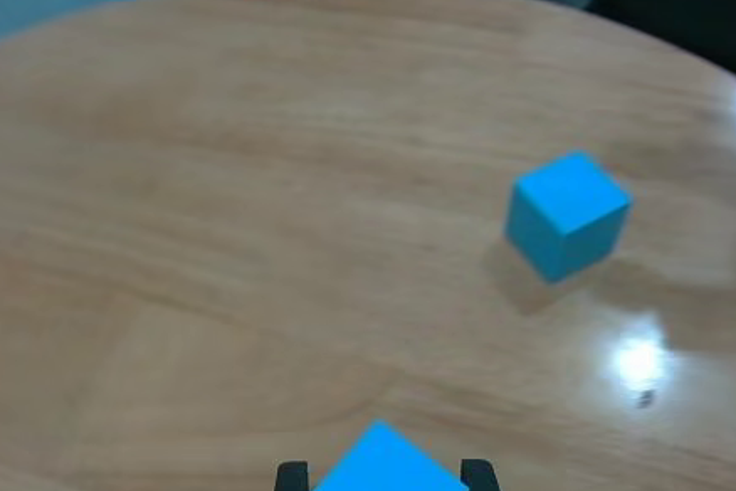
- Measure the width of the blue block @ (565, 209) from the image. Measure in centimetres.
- 4.1 cm
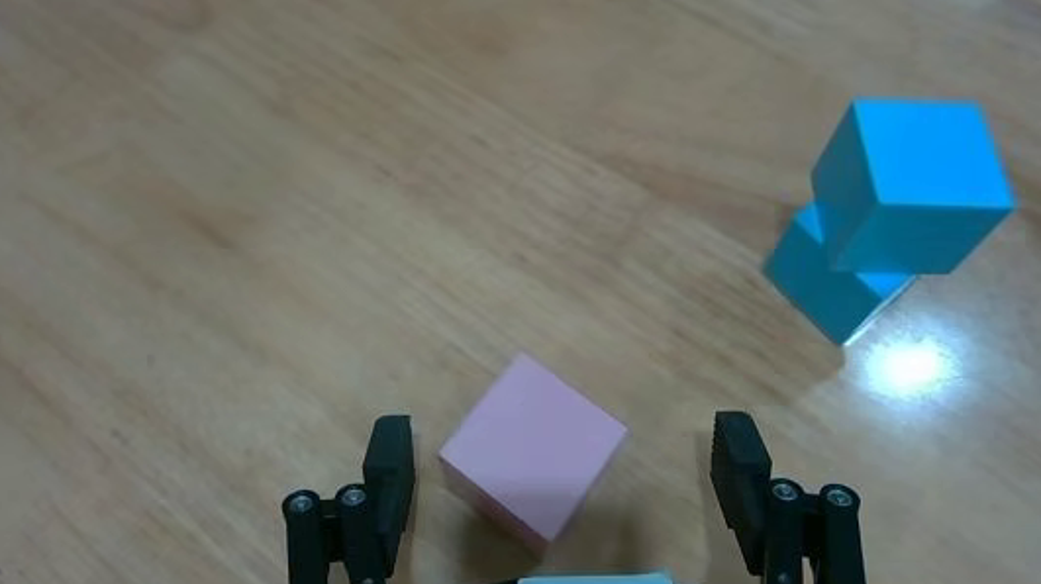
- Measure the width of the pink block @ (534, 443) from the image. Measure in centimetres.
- 3.0 cm
